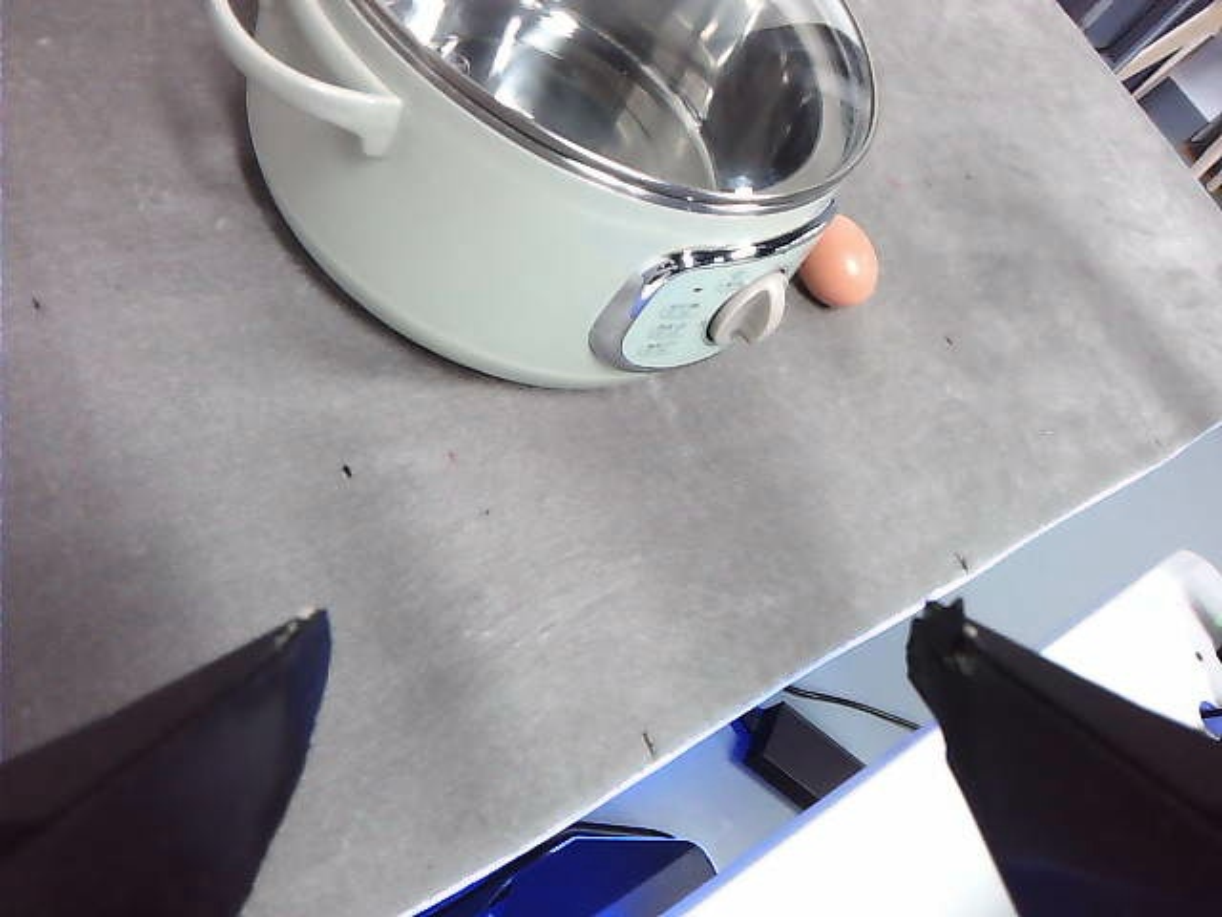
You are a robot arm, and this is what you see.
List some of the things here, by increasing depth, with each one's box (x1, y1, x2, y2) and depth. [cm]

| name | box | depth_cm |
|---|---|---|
| white plastic object | [208, 0, 403, 157] | 26.8 |
| white plastic object | [248, 0, 831, 388] | 30.4 |
| white plastic object | [708, 271, 789, 346] | 35.0 |
| brown egg | [800, 216, 878, 308] | 50.0 |

